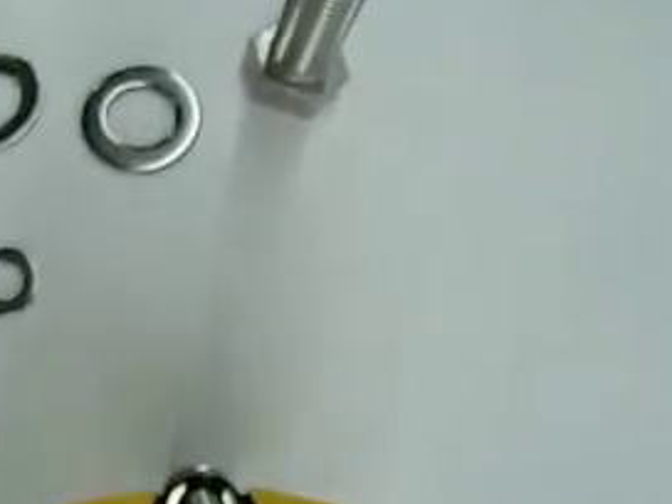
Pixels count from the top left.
> Guess how far the large bolt at (x=317, y=11) is from the lens.
Options: 125mm | 59mm | 262mm | 549mm
125mm
> Give me the range from the camera to the spot at pixel (x=324, y=305).
Options: 24mm | 150mm | 82mm | 44mm
150mm
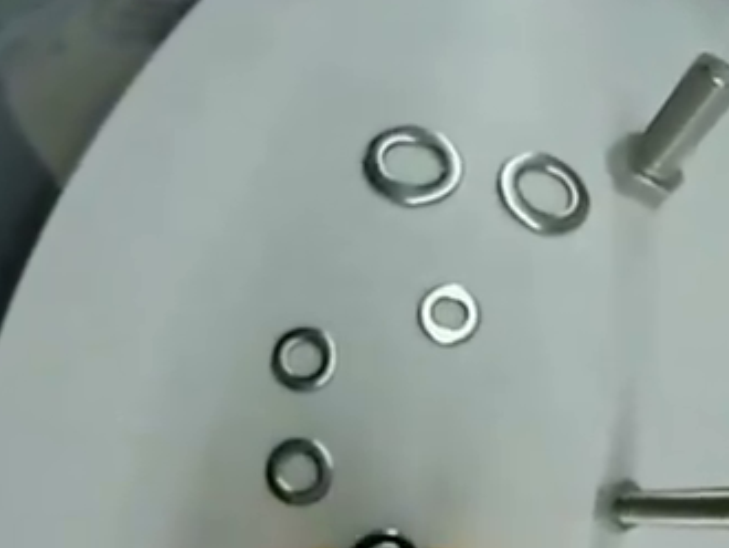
> Guess how far the small upright bolt at (x=690, y=507) is from the lens.
Options: 80mm | 38mm
80mm
> Give me the range from the camera to the large upright bolt at (x=679, y=120).
Options: 382mm | 225mm | 133mm
133mm
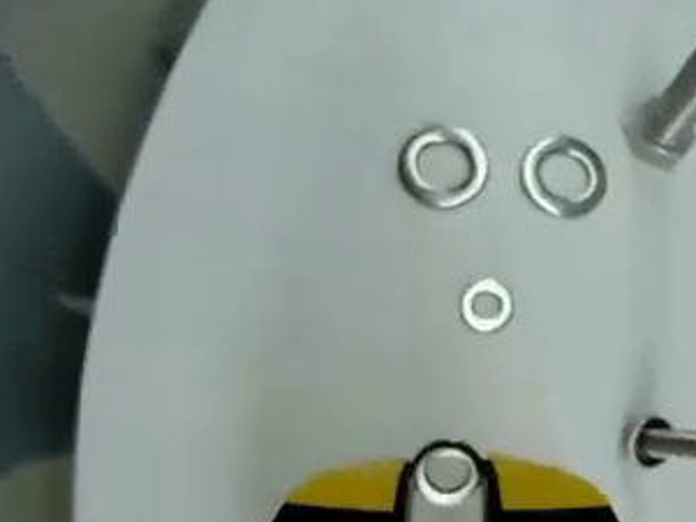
> Guess how far the spot at pixel (x=465, y=68) is from the lens.
Options: 128mm | 202mm
202mm
> Give me the range from the camera to the spot at pixel (x=324, y=409).
Options: 119mm | 170mm
170mm
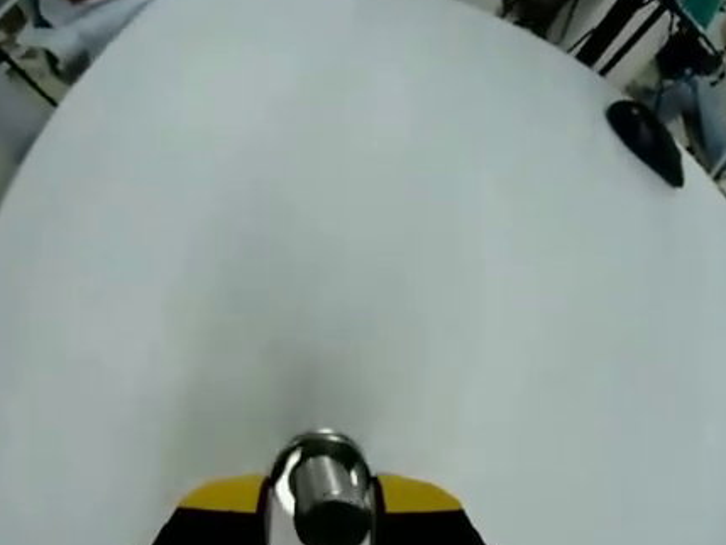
> Guess how far the large bolt at (x=324, y=493) is from the lens.
Options: 53mm | 78mm
78mm
> Give me the range from the camera to the spot at pixel (x=513, y=197).
Options: 190mm | 135mm
190mm
